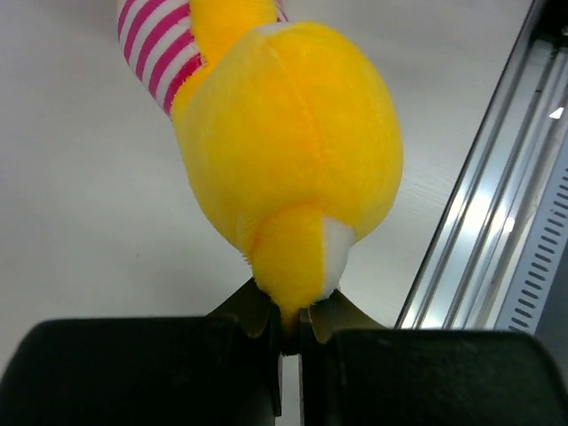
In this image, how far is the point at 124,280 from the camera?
41.0cm

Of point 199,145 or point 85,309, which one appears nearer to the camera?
point 199,145

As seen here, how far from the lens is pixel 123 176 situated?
43.9cm

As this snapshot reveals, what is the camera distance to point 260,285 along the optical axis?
96 millimetres

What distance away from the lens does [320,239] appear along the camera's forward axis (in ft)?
0.291

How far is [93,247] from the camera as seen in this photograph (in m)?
0.422

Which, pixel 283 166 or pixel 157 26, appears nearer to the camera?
pixel 283 166

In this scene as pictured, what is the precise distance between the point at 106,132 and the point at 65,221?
126mm

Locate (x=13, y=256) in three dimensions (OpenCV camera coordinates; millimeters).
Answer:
(-342, 53, 426)

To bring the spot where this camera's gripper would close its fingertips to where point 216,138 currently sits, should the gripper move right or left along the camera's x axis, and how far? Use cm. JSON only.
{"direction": "left", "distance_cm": 2.1}

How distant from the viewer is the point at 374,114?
3.83 inches

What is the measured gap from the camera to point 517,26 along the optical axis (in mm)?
446

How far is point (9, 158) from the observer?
45.7 cm

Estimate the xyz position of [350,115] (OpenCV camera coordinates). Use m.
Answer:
(0.016, -0.026, 0.091)

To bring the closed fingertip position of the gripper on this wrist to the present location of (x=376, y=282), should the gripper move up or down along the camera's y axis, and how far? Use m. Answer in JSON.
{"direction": "down", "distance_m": 0.059}

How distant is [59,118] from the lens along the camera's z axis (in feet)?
1.522

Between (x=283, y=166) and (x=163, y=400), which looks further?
(x=283, y=166)

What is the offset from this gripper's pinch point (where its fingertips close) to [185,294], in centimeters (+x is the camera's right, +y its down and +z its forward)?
(-12.0, 7.5, 25.3)

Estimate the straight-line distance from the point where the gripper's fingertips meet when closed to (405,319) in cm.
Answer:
28.0

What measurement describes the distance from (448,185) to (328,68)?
363 mm

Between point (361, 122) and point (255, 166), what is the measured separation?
0.031m

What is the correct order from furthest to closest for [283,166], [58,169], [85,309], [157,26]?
1. [58,169]
2. [85,309]
3. [157,26]
4. [283,166]

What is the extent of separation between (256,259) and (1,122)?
55.3 centimetres

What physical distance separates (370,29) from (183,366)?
513mm

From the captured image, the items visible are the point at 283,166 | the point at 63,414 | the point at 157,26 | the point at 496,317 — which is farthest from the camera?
the point at 496,317

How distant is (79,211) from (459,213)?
46.2cm

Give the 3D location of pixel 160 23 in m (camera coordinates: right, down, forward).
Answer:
(-0.053, -0.079, 0.143)
